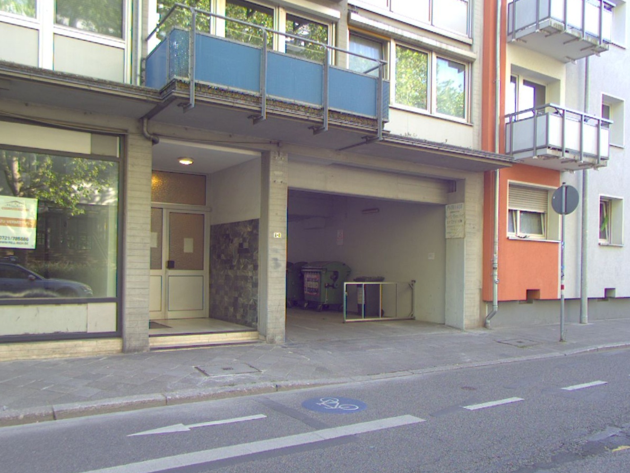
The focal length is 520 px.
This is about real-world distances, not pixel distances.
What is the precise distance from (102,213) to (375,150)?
5346 millimetres

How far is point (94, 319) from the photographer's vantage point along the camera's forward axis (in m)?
7.66

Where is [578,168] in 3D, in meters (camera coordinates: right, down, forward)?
(7.04, -1.75, 14.90)

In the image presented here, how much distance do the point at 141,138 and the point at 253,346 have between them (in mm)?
3713

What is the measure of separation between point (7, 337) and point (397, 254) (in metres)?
9.91

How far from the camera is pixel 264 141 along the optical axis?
31.1 feet

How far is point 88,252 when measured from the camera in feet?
30.7

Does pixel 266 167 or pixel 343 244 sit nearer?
pixel 266 167

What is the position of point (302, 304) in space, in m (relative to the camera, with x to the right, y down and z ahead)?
(-0.41, 2.00, 16.01)

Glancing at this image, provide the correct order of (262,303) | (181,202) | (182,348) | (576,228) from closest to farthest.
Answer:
1. (182,348)
2. (262,303)
3. (181,202)
4. (576,228)

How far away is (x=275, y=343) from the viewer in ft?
30.0

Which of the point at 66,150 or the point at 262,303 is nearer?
the point at 66,150

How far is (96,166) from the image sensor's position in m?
8.65

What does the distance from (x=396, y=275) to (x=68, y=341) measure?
29.7ft

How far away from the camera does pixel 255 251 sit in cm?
948

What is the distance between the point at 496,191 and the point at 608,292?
599 centimetres

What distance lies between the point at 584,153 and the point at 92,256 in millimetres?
12004

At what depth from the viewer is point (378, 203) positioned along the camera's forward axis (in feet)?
49.3

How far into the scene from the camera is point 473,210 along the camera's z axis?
41.7 ft

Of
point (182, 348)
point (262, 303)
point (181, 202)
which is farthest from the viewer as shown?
point (181, 202)

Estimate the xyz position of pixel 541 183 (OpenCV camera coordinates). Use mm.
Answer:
(5787, -1283, 14146)

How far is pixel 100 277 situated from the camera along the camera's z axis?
8.50m

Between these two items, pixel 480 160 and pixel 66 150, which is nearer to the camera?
pixel 66 150
